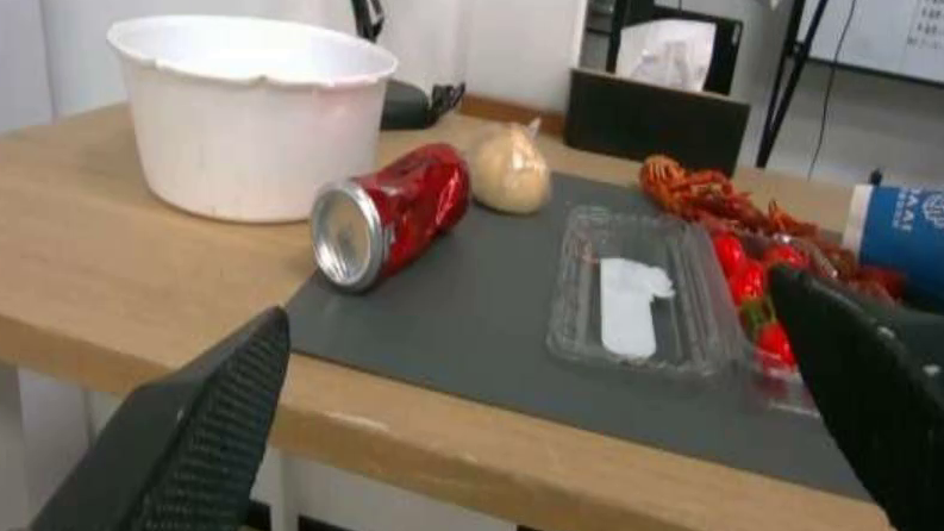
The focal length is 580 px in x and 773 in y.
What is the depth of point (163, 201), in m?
0.46
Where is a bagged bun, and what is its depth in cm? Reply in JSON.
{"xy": [506, 163], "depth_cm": 52.4}
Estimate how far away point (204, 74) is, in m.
0.39
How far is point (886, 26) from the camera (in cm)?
230.8
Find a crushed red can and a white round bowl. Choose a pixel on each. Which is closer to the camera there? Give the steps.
Crushed red can: pixel (376, 220), depth ≈ 36.1 cm
White round bowl: pixel (252, 110), depth ≈ 40.6 cm
Comparison: 36.1 < 40.6
Closer to the camera: crushed red can
